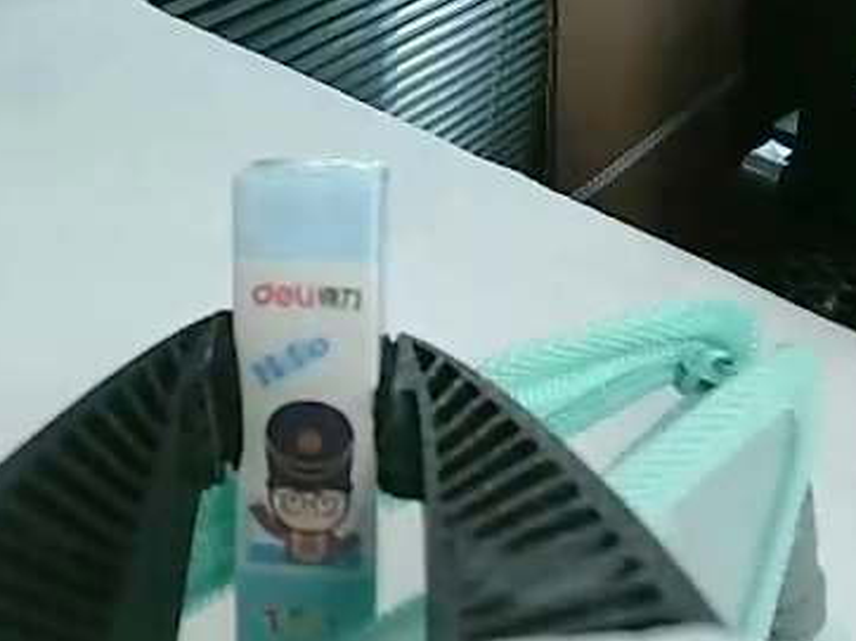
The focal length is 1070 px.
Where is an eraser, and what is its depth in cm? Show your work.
Pixel: (310, 247)
Edges: (242, 424), (374, 424)
Span in pixels = 374 − 242 = 132 px
Actual span ≈ 1.7 cm
Depth = focal length × actual span / span in pixels = 1070 × 1.7 / 132 = 13.8 cm
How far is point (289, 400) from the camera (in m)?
0.135
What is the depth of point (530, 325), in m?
0.458
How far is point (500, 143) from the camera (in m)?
1.270
